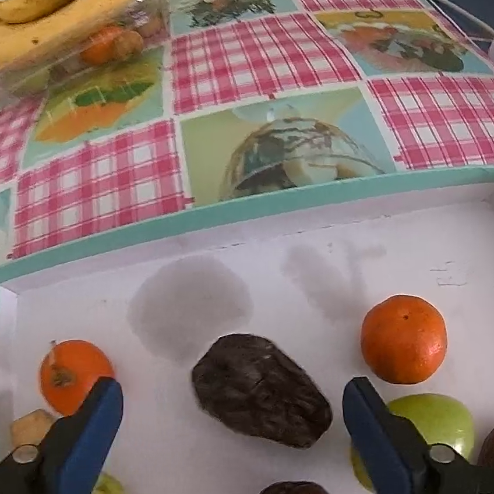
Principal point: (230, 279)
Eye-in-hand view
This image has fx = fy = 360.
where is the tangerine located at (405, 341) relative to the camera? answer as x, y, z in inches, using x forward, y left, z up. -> (4.7, -2.5, -0.8)
